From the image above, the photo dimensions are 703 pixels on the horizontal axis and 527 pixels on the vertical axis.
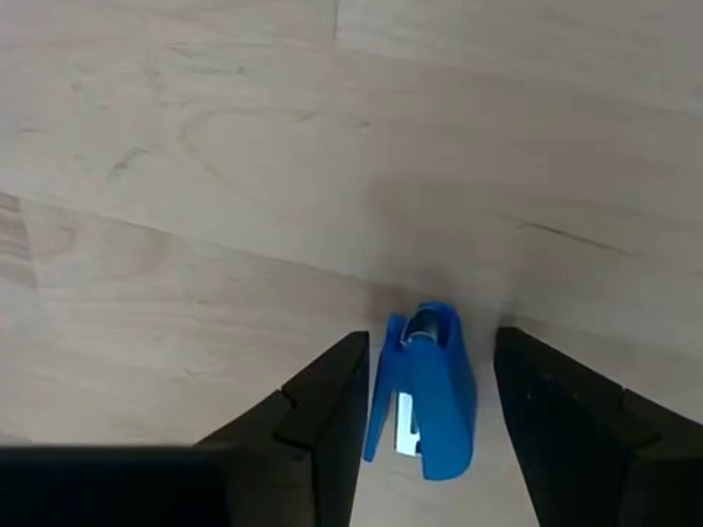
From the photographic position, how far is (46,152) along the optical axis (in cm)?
11.3

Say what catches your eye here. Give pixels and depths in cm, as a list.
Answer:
- small blue stapler (422,393): 9.6 cm

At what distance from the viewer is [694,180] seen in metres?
0.079

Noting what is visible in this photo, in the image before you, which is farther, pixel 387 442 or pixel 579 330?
pixel 387 442

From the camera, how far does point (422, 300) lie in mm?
105

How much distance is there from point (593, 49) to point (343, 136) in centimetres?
4.6

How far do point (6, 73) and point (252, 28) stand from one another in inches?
2.29

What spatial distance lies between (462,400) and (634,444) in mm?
46

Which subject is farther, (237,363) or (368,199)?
(237,363)

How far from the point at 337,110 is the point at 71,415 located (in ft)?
0.447

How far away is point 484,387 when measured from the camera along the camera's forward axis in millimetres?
112

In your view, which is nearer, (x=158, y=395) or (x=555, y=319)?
(x=555, y=319)

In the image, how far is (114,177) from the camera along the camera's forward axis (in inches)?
4.37

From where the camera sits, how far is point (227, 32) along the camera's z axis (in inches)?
3.51

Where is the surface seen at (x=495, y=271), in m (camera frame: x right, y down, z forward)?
(0.030, 0.002, 0.097)

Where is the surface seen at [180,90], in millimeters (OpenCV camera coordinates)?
(-34, -35, 97)

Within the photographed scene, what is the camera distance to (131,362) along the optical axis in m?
0.139

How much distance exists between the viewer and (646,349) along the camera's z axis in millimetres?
96
